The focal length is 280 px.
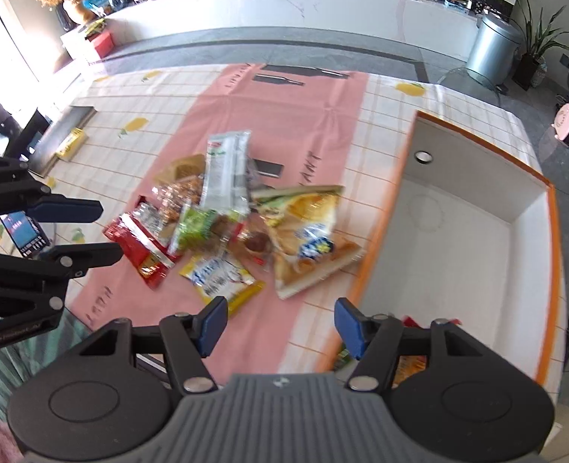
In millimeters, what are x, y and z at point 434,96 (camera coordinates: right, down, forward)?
(300, -271, 458)

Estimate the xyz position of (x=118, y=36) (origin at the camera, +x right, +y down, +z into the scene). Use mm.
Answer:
(-1289, -1536, 1513)

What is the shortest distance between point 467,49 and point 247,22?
4.461 ft

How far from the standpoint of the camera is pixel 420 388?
5.0 cm

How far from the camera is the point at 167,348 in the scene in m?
0.073

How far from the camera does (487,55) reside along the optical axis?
98.0 cm

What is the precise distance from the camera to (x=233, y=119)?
0.447 m

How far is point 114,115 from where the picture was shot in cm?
50.1

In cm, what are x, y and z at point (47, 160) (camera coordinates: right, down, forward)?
(-53.5, -16.4, 45.0)

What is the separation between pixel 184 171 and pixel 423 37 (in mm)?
1641

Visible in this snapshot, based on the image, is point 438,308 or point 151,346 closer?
point 151,346

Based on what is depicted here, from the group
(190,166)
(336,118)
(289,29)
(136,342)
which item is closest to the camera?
(136,342)

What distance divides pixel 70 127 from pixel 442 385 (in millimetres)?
750

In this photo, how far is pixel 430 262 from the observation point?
321 millimetres

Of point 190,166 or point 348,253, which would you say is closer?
point 348,253

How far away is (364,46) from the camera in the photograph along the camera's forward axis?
4.126ft

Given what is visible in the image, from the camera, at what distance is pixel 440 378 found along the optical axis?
0.052 meters

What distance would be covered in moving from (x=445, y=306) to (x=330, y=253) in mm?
165

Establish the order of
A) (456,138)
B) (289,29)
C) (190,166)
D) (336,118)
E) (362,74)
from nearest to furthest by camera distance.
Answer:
(456,138), (190,166), (336,118), (362,74), (289,29)

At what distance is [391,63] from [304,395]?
1.542m

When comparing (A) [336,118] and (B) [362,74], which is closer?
(A) [336,118]

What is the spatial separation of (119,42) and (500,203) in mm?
2521

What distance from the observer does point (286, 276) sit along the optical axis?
0.300m
